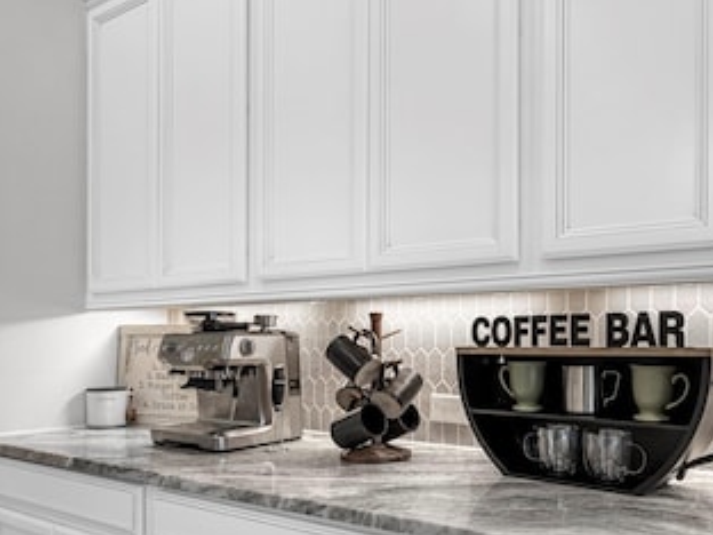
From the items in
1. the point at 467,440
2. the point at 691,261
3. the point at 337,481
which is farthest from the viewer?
the point at 467,440

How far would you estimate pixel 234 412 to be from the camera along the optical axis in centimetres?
212

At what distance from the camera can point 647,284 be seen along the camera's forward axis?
1.37 m

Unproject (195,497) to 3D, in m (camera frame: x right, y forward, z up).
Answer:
(-0.39, 1.65, -0.56)

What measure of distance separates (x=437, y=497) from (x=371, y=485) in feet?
0.61

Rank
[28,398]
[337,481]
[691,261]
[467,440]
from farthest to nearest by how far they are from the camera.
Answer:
[28,398] → [467,440] → [337,481] → [691,261]

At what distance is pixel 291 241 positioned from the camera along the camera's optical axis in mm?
1997

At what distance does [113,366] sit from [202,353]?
0.97 meters

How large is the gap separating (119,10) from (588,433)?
2219 mm

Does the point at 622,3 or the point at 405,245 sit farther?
the point at 405,245

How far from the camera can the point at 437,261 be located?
5.44 ft

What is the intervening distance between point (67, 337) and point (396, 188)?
1.57 metres

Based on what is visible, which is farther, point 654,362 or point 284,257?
point 284,257

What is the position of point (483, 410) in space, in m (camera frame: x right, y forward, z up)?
(0.30, 1.57, -0.34)

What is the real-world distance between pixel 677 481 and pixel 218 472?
1.10 m

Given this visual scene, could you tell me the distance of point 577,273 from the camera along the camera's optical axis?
1.45 metres

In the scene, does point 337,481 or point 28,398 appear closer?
point 337,481

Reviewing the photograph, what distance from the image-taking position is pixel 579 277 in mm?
1445

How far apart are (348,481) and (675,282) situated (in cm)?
85

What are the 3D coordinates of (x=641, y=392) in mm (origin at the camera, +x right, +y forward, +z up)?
(594, 1335, -260)

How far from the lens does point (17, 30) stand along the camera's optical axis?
104 inches

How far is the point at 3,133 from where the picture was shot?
2564 millimetres

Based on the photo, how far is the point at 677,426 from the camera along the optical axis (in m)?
1.26
